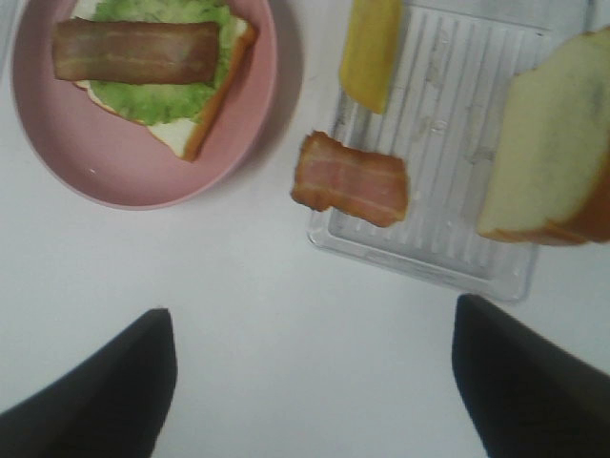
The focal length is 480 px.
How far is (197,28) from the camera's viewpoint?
330 millimetres

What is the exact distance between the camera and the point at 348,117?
343 millimetres

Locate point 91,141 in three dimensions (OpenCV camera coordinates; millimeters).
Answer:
(-166, -54, 374)

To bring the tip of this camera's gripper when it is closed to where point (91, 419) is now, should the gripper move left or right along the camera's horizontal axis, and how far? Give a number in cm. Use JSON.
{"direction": "left", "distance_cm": 3.4}

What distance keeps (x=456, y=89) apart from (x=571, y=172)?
140mm

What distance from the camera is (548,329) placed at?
1.036 ft

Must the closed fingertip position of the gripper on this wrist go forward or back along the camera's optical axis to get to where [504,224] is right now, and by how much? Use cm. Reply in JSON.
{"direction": "forward", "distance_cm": 14.7}

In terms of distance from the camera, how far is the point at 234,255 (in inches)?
13.98

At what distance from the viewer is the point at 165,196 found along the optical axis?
0.35 m

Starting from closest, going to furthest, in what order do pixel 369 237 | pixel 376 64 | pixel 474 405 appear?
pixel 474 405, pixel 376 64, pixel 369 237

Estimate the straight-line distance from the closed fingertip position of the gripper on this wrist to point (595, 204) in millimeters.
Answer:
142

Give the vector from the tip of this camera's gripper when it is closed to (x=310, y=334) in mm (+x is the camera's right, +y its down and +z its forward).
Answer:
(4, 57, 223)

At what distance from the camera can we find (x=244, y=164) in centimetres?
35.6

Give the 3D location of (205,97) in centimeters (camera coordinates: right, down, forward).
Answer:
(-6.9, -7.8, 33.0)

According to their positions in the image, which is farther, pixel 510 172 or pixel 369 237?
pixel 369 237

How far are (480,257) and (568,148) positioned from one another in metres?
0.12

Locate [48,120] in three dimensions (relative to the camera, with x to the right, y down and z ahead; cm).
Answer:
(-19.6, -6.9, 36.7)

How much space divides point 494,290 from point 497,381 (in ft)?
0.80

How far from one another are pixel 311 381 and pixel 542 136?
0.723 feet

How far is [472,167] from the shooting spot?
32.7 cm

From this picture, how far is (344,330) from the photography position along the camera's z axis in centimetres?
33.9

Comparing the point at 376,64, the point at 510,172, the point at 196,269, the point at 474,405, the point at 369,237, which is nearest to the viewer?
the point at 474,405

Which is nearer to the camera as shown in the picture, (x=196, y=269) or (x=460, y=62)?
(x=460, y=62)

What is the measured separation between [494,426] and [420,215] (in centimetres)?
24.0

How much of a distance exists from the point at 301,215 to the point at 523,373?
0.27 metres

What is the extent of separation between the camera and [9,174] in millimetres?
391

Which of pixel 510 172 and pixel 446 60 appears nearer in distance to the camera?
pixel 510 172
